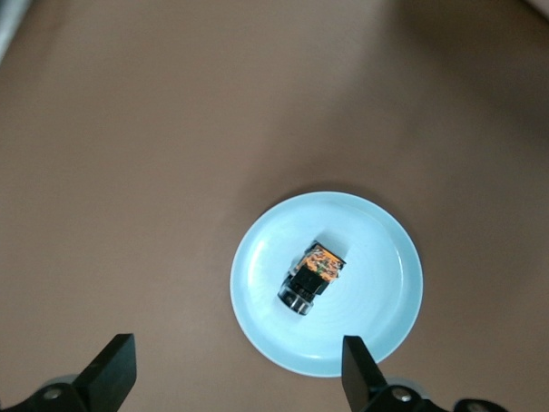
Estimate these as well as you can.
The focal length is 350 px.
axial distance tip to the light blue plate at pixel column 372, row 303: 187 millimeters.
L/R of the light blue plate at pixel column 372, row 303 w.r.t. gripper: Right.
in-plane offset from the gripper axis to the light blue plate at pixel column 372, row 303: Right: 122 millimeters, then down: 37 millimeters.
